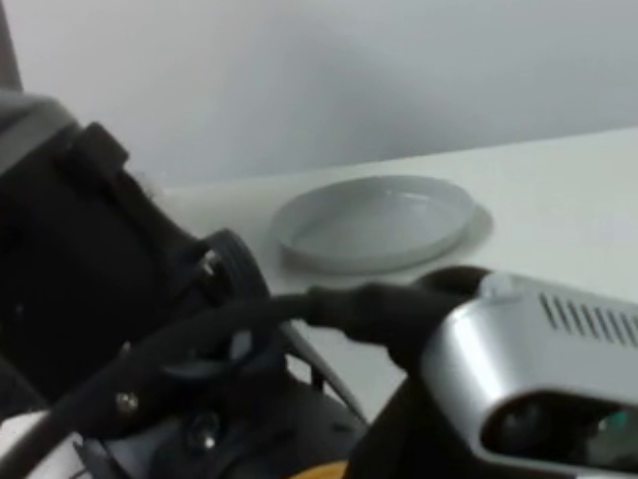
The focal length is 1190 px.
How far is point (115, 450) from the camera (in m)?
0.330
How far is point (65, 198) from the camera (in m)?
0.313
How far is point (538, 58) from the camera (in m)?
1.676
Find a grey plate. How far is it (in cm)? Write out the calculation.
Position in the image: (377, 223)
Endpoints: (274, 234), (472, 214)
Size in pixels = √((472 − 274)² + (234 − 214)²) = 199 px
Physical size ≈ 20.5 cm
Depth = focal length × physical size ÷ size in pixels = 1190 × 20.5 ÷ 199 = 122.6 cm
